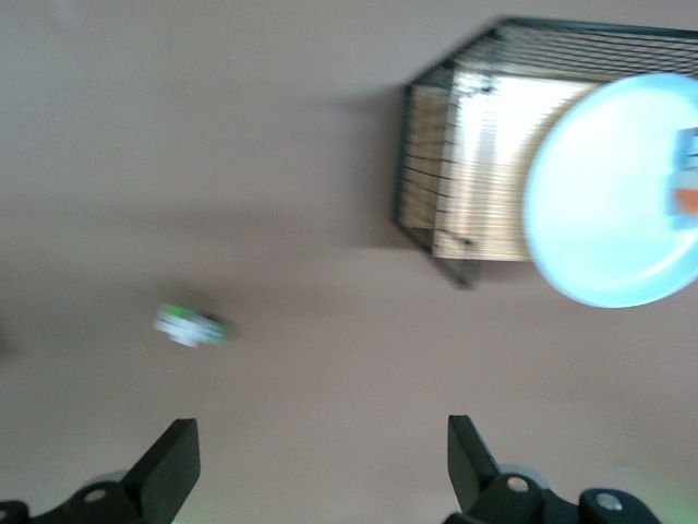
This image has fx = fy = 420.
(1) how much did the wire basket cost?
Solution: Can't tell the price from a photo.
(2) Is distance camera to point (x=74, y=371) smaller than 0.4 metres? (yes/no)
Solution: No
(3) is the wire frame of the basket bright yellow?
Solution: No, the wire is dark, blackish.
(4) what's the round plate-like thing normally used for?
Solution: It's normally used for serving or holding food.
